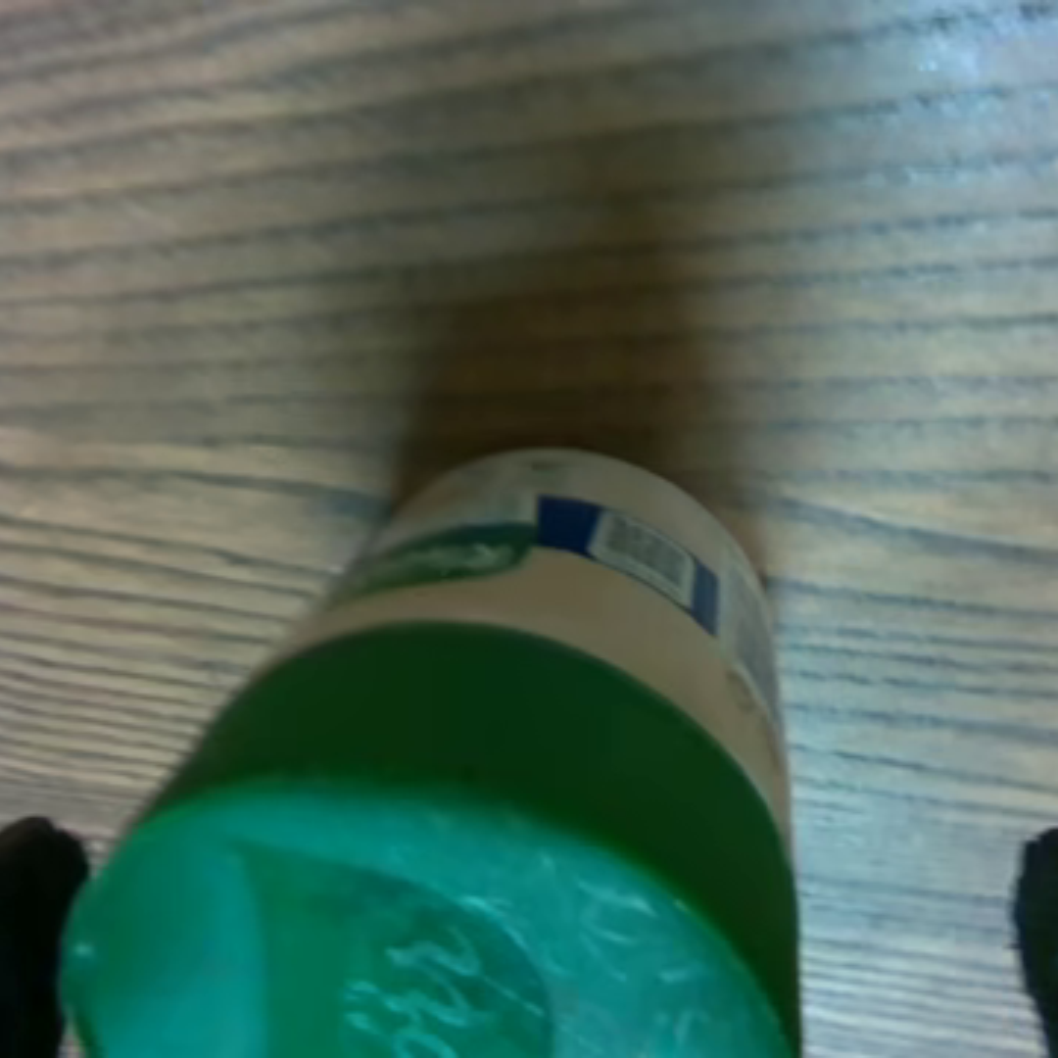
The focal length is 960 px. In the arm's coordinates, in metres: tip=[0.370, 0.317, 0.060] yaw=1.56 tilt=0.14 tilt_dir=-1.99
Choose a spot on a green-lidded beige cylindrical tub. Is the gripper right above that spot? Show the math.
Green-lidded beige cylindrical tub: at (518, 733)
Going straight down, the gripper lands at: (622, 595)
Gap right in the picture ≈ -0.003 m
Gap up in the picture ≈ 0.023 m (measured parallel to the ground, though from here the point appears below the landing spot)
Picture right, in the arm's axes = (cos(yaw), sin(yaw)) = (cos(1.56), sin(1.56)) = (0.011, 1.000)
Picture up, in the arm's axes = (-sin(yaw), cos(yaw)) = (-1.000, 0.011)
Move = gap right · picture right + gap up · picture up = -0.003 · (0.011, 1.000) + 0.023 · (-1.000, 0.011) = (-0.023, -0.003) m
Goal = tip + move = (0.370, 0.317) + (-0.023, -0.003) = (0.347, 0.314) m
Length of the move = √((-0.023)² + (-0.003)²) = 0.023 m
Lined up (within 0.02 m)? 0.023 ≥ 0.02, so no
